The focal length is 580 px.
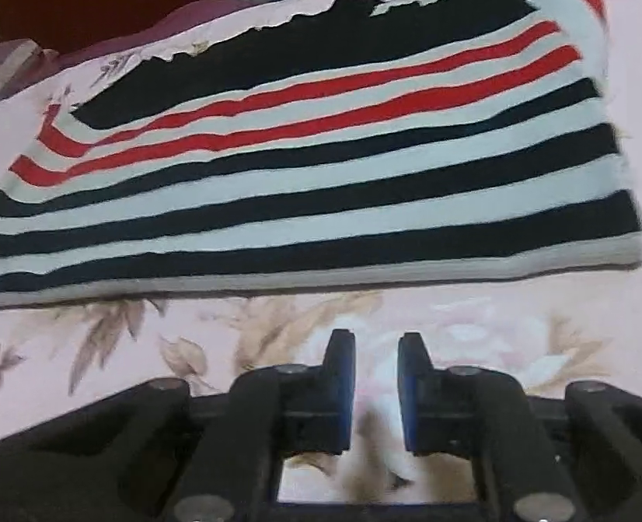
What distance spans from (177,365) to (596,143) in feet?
0.683

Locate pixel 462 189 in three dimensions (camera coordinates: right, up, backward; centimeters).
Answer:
(6.2, 3.1, -24.8)

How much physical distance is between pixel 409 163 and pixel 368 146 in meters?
0.032

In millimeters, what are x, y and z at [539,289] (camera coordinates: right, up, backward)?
(81, -11, -204)

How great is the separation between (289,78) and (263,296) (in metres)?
0.190

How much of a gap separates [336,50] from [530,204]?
0.226 metres

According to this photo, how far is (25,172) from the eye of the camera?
428 mm

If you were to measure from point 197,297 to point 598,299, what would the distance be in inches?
7.09

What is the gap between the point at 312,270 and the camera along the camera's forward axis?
247mm

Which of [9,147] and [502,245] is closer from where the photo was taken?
[502,245]

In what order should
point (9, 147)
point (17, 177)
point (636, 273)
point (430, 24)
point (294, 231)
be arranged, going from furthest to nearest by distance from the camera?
point (9, 147)
point (17, 177)
point (430, 24)
point (294, 231)
point (636, 273)

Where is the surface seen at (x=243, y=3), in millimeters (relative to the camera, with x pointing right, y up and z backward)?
(-259, 806, -1695)

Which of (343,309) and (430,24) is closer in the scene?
(343,309)

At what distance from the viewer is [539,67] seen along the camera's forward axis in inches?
11.12

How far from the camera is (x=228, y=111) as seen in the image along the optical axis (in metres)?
0.379

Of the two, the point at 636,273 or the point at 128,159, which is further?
the point at 128,159

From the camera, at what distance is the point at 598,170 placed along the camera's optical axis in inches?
8.64

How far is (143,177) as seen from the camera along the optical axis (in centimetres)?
36.3

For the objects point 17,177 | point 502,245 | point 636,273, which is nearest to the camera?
point 636,273

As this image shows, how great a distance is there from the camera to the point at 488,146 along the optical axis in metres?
0.261

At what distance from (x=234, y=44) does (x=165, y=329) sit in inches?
11.90

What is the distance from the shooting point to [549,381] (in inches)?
6.96

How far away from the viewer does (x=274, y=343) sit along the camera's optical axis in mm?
234
